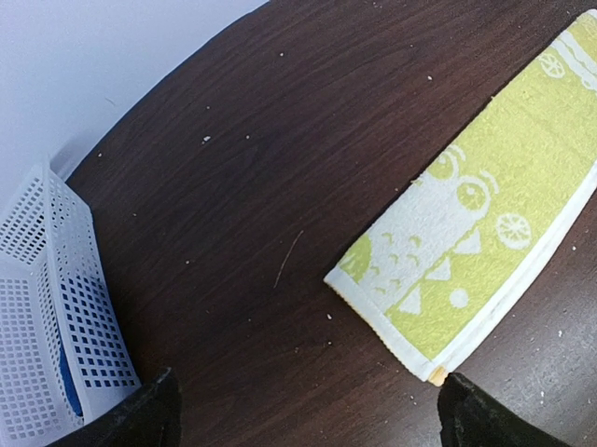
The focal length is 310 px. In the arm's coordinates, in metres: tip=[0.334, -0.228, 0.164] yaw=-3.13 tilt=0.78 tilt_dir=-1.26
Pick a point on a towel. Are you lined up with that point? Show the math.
Towel: at (438, 270)
Where the gripper would land if it went straight down: (364, 357)
Offset right in the picture ≈ 0.062 m
Offset up in the picture ≈ 0.064 m
Picture right, in the arm's axes = (cos(yaw), sin(yaw)) = (cos(-3.13), sin(-3.13)) = (-1.000, -0.012)
Picture up, in the arm's axes = (-sin(yaw), cos(yaw)) = (0.012, -1.000)
Move = offset right * picture right + offset up * picture up = 0.062 * (-1.000, -0.012) + 0.064 * (0.012, -1.000) = (-0.061, -0.065) m
Target = tip + move = (0.334, -0.228) + (-0.061, -0.065) = (0.273, -0.293) m
Length of the move = sqrt((-0.061)^2 + (-0.065)^2) = 0.089 m
Lined up (within 0.02 m)? 0.089 >= 0.02, so no
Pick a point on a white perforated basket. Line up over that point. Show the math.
White perforated basket: at (47, 214)
Where the gripper would land if it went straight down: (364, 357)
Offset right in the picture ≈ -0.295 m
Offset up in the picture ≈ 0.115 m
Picture right, in the arm's axes = (cos(yaw), sin(yaw)) = (cos(-3.13), sin(-3.13)) = (-1.000, -0.012)
Picture up, in the arm's axes = (-sin(yaw), cos(yaw)) = (0.012, -1.000)
Move = offset right * picture right + offset up * picture up = -0.295 * (-1.000, -0.012) + 0.115 * (0.012, -1.000) = (0.296, -0.111) m
Target = tip + move = (0.334, -0.228) + (0.296, -0.111) = (0.630, -0.339) m
Length of the move = sqrt(0.296^2 + (-0.111)^2) = 0.316 m
Lined up to begin with (within 0.02 m)? 0.316 >= 0.02, so no
